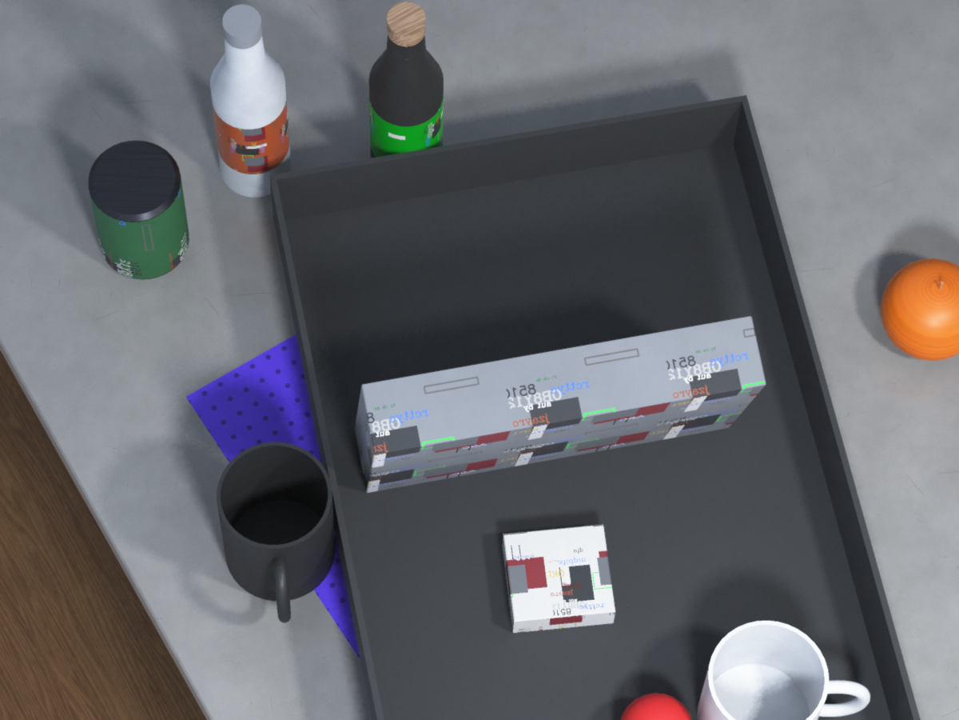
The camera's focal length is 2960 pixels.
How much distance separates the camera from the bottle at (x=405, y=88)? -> 8ft
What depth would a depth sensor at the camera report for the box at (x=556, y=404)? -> 7ft
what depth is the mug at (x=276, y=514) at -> 8ft
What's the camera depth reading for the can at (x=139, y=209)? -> 8ft
